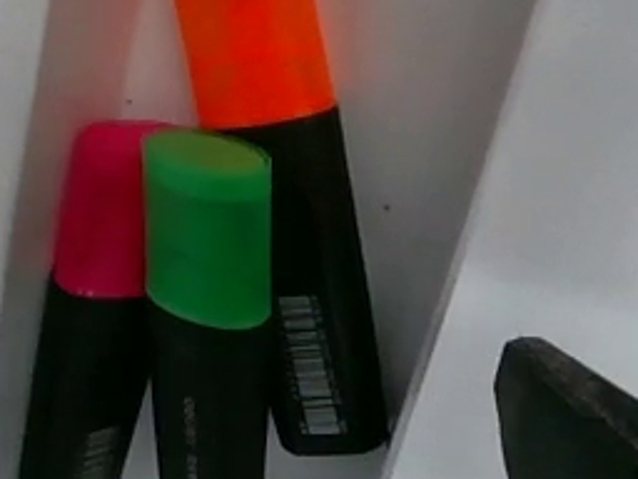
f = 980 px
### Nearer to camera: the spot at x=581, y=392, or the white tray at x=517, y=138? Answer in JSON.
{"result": "spot at x=581, y=392"}

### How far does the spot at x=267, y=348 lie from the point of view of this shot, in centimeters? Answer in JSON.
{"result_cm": 19.3}

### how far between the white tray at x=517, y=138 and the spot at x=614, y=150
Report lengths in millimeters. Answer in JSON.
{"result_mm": 18}

